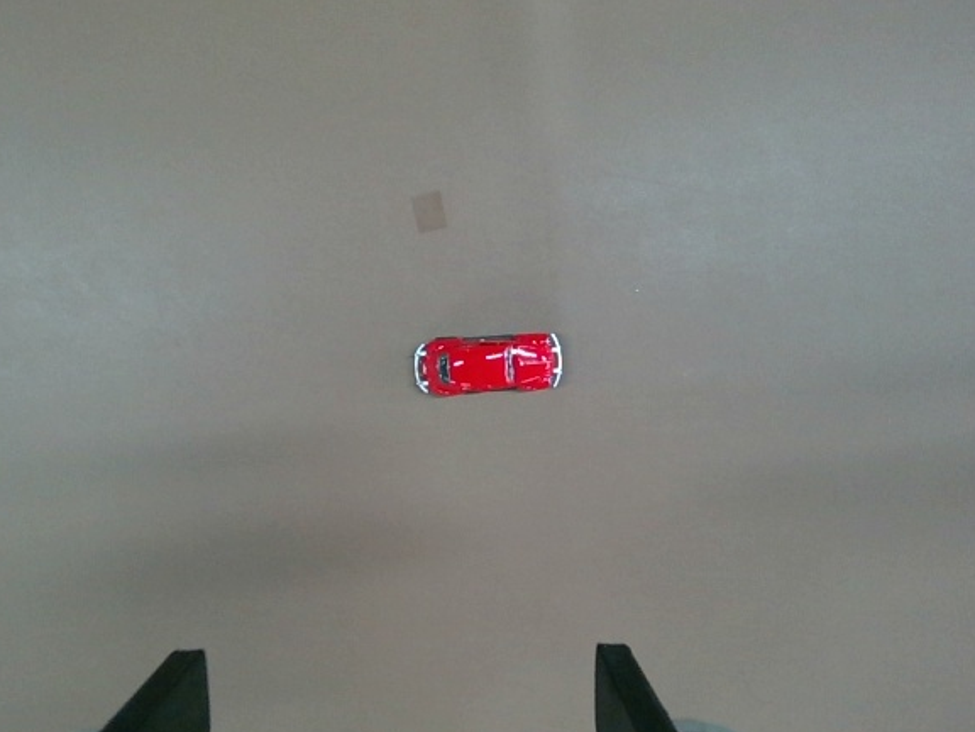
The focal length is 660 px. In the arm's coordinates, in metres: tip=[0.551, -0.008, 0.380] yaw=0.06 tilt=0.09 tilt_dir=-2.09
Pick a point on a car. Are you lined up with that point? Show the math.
Car: pixel (451, 365)
Spot straight below the gripper: (457, 410)
Error right in the picture ≈ -0.005 m
Error up in the picture ≈ 0.039 m
Picture right, in the arm's axes = (cos(yaw), sin(yaw)) = (cos(0.06), sin(0.06)) = (0.998, 0.060)
Picture up, in the arm's axes = (-sin(yaw), cos(yaw)) = (-0.060, 0.998)
Move = error right × picture right + error up × picture up = -0.005 × (0.998, 0.060) + 0.039 × (-0.060, 0.998) = (-0.007, 0.039) m
New position = tip + move = (0.551, -0.008) + (-0.007, 0.039) = (0.544, 0.031) m
Distance to move = √((-0.007)² + 0.039²) = 0.040 m
Lined up (within 0.02 m)? 0.040 ≥ 0.02, so no
